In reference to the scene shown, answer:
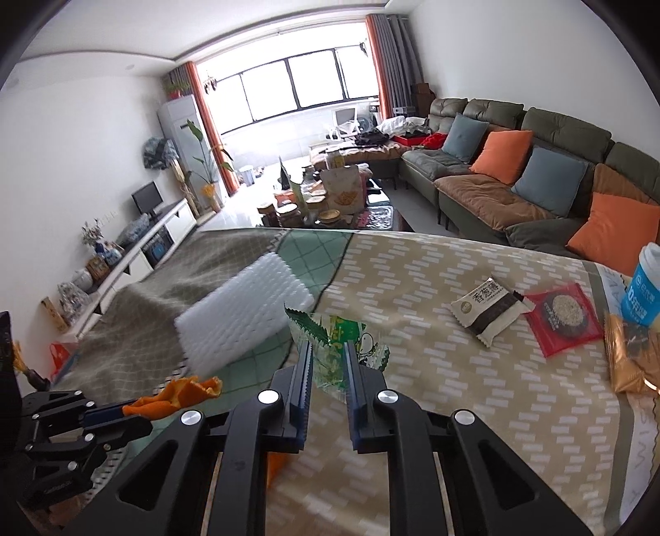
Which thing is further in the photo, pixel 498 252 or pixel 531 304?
pixel 498 252

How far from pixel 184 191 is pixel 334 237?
125.83 inches

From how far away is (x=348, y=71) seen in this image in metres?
3.40

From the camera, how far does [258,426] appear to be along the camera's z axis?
63 mm

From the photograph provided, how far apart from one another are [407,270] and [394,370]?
10.0cm

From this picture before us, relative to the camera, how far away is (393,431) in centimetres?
6.5

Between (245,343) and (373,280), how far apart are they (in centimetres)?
12.3

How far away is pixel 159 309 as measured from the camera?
0.24m

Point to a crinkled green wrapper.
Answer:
(339,340)

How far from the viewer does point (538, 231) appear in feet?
2.40

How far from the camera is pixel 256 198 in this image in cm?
300.6

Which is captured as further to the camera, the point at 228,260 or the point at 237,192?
the point at 237,192

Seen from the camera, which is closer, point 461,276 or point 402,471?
point 402,471

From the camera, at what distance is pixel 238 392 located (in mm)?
167

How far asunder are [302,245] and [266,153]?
15.537ft

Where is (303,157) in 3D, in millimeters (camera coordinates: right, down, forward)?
(-395, -2260, 4123)

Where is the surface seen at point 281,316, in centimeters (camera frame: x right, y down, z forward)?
(-3.3, 2.4, 18.7)

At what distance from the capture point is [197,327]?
0.19 m
